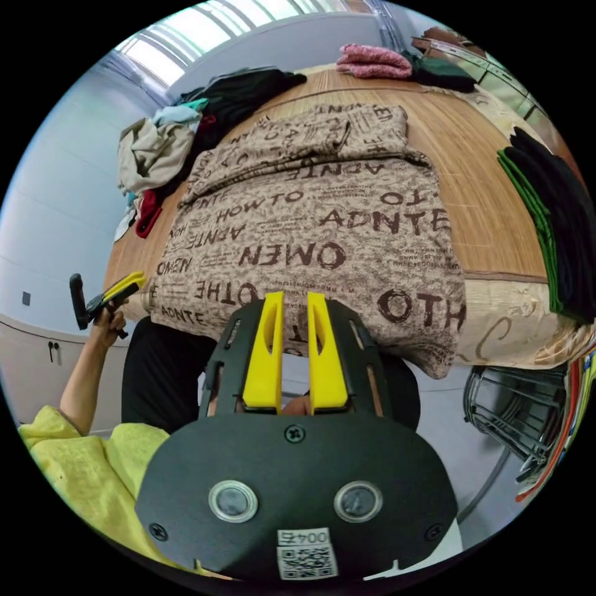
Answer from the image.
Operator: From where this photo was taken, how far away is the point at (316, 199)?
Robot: 10.0 in
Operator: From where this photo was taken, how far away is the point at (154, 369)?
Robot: 13.5 in
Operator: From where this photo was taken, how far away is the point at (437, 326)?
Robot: 6.3 in
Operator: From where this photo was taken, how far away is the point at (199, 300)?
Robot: 12.0 in
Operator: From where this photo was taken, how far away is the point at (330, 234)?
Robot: 9.1 in
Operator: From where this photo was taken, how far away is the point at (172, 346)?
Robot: 15.8 in
